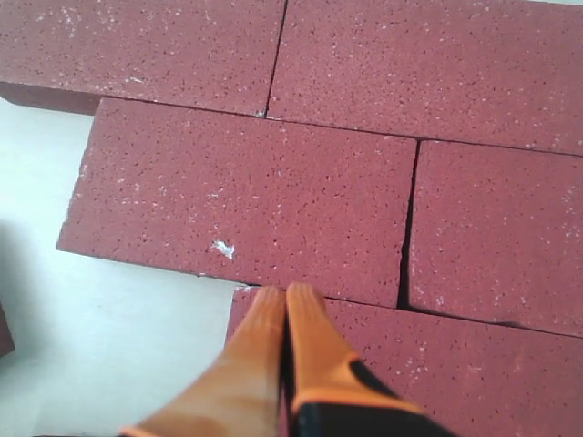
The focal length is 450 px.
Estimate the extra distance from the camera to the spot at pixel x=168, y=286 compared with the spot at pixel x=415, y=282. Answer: 2.3 inches.
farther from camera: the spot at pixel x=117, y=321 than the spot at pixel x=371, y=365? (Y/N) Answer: Y.
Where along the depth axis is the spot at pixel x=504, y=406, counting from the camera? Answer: 10.7 inches.
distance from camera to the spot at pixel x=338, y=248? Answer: 11.9 inches.
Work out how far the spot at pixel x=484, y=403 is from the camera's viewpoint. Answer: 10.8 inches.
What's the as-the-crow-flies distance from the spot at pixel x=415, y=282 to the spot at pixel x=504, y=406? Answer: 3.4 inches.
